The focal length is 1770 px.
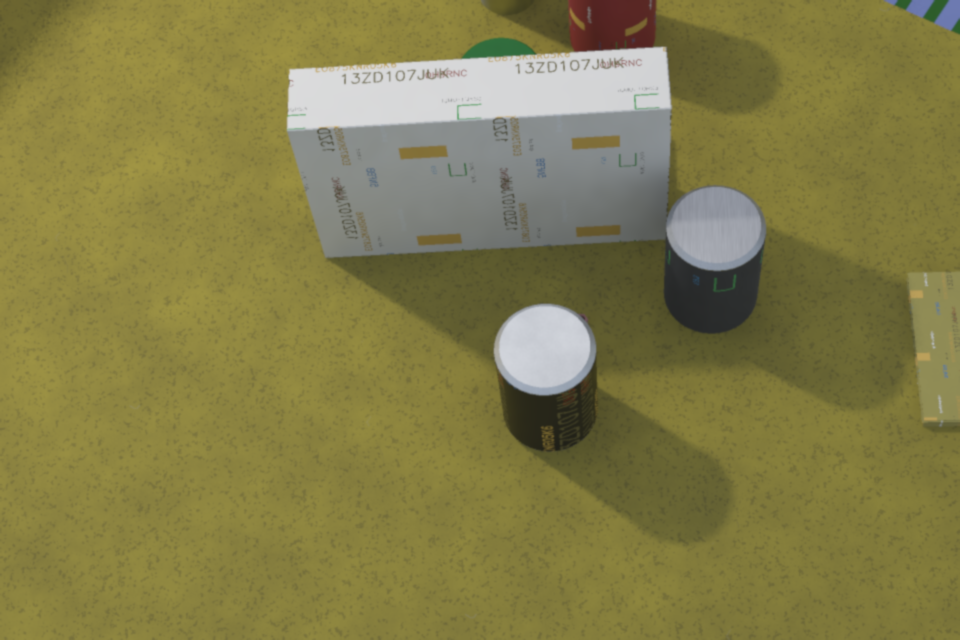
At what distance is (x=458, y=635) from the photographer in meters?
1.297

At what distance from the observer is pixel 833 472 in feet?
4.380

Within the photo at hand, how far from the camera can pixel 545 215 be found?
1403 millimetres

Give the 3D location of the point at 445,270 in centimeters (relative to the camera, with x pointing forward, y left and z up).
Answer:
(144.2, 2.8, 4.0)

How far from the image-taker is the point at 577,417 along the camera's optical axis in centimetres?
131.6

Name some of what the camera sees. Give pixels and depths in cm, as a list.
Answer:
- box (484, 151): 132.0 cm

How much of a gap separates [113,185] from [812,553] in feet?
2.156

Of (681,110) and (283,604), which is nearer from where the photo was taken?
(283,604)

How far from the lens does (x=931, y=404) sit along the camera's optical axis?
4.414ft

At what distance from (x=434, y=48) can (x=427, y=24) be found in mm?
27

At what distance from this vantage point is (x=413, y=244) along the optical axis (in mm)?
1439

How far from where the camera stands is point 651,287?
1420mm

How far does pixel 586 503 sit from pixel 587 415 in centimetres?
6.8

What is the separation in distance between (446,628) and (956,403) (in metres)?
0.422

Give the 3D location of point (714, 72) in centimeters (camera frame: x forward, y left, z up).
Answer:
(151.3, -20.1, 21.2)

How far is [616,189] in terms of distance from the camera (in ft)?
4.496

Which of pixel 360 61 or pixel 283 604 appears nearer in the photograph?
pixel 283 604

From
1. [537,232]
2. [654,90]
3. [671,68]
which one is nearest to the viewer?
[654,90]
